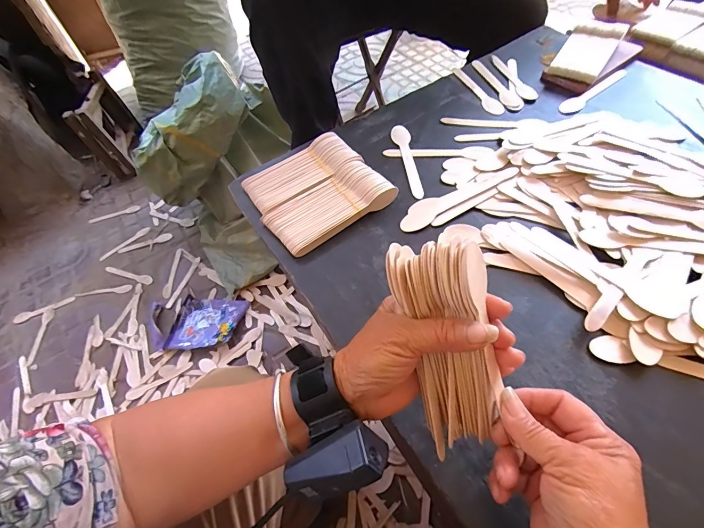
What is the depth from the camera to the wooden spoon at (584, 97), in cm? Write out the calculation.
Opposite edges: (559, 112), (626, 74)
Physical span across the line of sight ≈ 12.5 cm
Apparent span = √((626 - 559)² + (112 - 74)²) = 77 px
Focal length ≈ 370 px
Distance from the camera = focal length × physical span / apparent span = 370 × 12.5 / 77 = 60.1 cm
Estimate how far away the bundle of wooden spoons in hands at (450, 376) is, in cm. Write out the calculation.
Opposite edges: (427, 241), (482, 440)
Physical span across the line of sight ≈ 15.3 cm
Apparent span = √((482 - 427)² + (440 - 241)²) = 206 px
Distance from the camera = focal length × physical span / apparent span = 370 × 15.3 / 206 = 27.5 cm
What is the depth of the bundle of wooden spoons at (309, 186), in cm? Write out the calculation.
Opposite edges: (262, 223), (364, 162)
Physical span across the line of sight ≈ 16.3 cm
Apparent span = √((364 - 262)² + (223 - 162)²) = 119 px
Distance from the camera = focal length × physical span / apparent span = 370 × 16.3 / 119 = 50.7 cm
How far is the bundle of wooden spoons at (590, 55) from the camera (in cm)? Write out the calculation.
Opposite edges: (603, 21), (563, 88)
Physical span across the line of sight ≈ 13.5 cm
Apparent span = √((603 - 563)² + (88 - 21)²) = 78 px
Distance from the camera = focal length × physical span / apparent span = 370 × 13.5 / 78 = 64.0 cm
